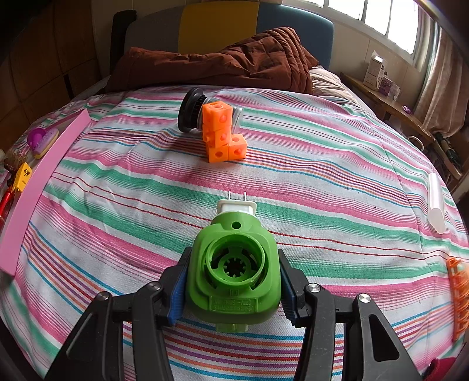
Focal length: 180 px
Input: Identify the one closer to the camera: the striped bedspread at (337,185) or the green plug adapter at (228,263).
A: the green plug adapter B: the striped bedspread
Output: A: the green plug adapter
Input: teleop here, will the green plug adapter at (228,263) fit between the pads at 21 mm open?
A: No B: Yes
Output: A: No
